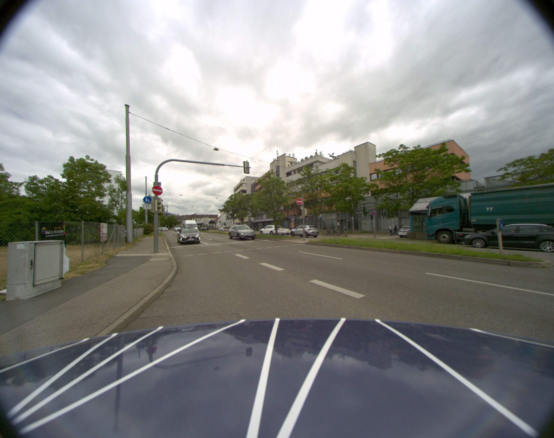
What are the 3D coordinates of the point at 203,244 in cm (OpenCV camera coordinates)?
(-685, 210, 1778)

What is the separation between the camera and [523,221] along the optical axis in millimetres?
12233

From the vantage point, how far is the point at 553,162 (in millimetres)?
18845

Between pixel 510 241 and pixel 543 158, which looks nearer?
pixel 510 241

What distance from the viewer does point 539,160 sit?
64.7 ft

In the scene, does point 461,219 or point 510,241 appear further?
point 461,219

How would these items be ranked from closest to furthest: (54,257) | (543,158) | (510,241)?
(54,257)
(510,241)
(543,158)

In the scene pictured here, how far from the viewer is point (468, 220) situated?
14.3 metres

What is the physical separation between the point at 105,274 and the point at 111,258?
13.8ft

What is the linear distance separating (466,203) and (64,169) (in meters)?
30.0

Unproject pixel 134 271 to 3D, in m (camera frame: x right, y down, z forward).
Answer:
(-5.01, 1.76, 6.79)

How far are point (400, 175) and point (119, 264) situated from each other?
3371 centimetres

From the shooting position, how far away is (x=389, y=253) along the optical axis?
9.38 meters

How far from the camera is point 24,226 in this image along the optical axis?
477 inches

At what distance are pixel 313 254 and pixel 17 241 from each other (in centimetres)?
1716

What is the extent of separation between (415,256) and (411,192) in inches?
1093

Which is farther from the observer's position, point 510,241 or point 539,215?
point 539,215

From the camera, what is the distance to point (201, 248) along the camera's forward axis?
1459cm

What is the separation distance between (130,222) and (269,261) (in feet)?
44.9

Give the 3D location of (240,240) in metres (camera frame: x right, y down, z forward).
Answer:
(-3.93, 2.05, 20.28)

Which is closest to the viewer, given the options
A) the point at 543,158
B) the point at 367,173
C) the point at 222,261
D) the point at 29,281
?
the point at 29,281

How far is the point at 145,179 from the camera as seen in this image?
126ft

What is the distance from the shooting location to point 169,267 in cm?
749
